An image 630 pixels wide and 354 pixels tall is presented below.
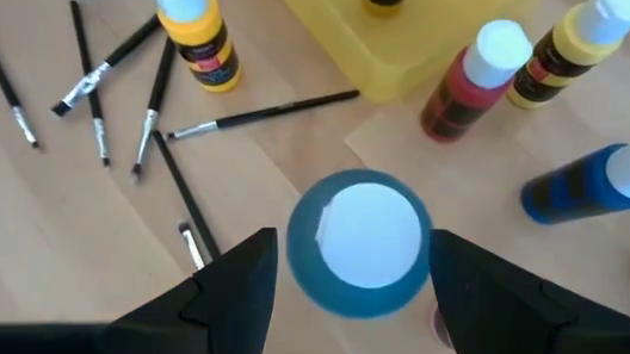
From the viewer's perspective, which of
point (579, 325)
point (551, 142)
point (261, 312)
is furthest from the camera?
point (551, 142)

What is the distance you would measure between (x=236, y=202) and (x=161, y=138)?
71mm

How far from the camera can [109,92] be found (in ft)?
0.946

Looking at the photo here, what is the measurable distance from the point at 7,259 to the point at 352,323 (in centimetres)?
23.3

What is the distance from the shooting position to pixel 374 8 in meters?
0.294

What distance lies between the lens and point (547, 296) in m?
0.067

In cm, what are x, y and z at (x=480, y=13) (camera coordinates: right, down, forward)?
(12.9, -12.8, 30.1)

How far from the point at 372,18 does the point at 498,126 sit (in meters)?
0.125

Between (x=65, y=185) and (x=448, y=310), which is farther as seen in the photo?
(x=65, y=185)

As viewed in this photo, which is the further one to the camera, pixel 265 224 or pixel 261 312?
pixel 265 224

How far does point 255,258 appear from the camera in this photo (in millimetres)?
85

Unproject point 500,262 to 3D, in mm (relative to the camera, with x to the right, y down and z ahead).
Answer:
(40, 18, 82)

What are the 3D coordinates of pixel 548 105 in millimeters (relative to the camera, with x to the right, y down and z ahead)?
(172, -53, 281)

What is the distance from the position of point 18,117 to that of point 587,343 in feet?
1.131

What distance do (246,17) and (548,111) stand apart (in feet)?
0.779

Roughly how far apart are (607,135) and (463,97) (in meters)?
0.144

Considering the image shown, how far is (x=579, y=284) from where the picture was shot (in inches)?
9.84

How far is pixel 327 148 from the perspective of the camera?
0.904 feet

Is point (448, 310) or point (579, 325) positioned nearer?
point (579, 325)

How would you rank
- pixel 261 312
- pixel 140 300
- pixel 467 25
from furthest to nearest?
pixel 467 25 > pixel 140 300 > pixel 261 312

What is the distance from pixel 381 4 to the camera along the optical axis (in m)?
0.287

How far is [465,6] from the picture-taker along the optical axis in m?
0.302

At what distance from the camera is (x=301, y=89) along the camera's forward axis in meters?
0.287
